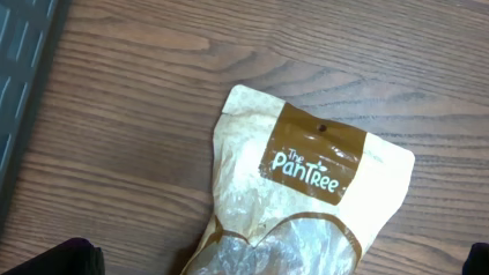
<question>tcp to the PanTree bag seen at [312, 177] along the approach axis, how far
Give it in inches. Roughly is fine. Just the number.</question>
<answer>6</answer>
<question>In which direction and by how much should the end effector translate sideways to align with the PanTree bag? Give it in inches. Roughly is fine.</question>
<answer>1 to the right</answer>
